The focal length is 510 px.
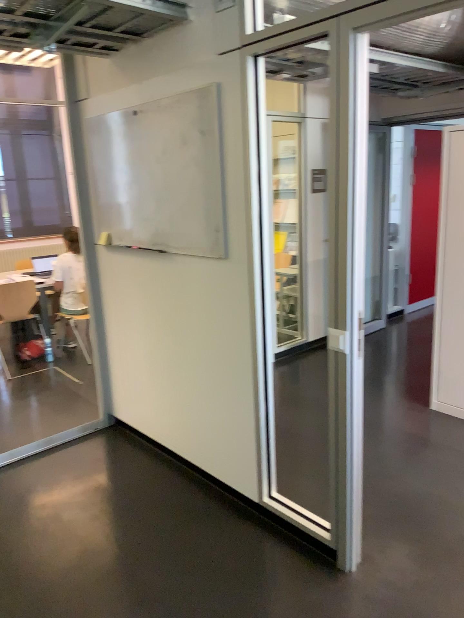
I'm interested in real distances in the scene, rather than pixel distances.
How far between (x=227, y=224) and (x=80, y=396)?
238 cm

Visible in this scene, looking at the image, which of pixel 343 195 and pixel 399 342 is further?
pixel 399 342

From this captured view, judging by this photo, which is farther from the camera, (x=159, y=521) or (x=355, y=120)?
(x=159, y=521)

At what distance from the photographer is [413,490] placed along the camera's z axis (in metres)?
2.68

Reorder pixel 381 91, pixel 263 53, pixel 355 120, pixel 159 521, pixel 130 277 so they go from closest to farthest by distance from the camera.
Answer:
pixel 355 120
pixel 263 53
pixel 159 521
pixel 130 277
pixel 381 91

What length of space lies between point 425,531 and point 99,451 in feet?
6.36

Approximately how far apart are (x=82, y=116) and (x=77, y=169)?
0.32m

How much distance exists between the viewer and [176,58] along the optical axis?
2.38 m

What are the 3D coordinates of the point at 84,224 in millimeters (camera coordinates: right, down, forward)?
(-937, -498, 3285)

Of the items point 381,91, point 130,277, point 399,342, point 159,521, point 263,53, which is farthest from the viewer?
point 399,342

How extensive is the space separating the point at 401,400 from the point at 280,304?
1505 mm

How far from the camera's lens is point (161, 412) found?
121 inches

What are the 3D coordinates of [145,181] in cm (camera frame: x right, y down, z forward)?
(-46, -64, 272)

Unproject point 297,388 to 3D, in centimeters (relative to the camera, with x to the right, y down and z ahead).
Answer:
(51, 67, 396)

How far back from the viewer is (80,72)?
304 cm

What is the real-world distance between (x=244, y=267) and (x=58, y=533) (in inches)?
61.8

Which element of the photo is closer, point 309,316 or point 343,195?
point 343,195

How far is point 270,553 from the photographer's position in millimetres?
2287

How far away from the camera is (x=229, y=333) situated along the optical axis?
244 cm

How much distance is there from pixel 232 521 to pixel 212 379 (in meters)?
0.70

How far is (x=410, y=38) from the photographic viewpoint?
365 centimetres

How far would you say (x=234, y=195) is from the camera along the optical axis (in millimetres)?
2227

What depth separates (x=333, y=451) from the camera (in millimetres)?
2082
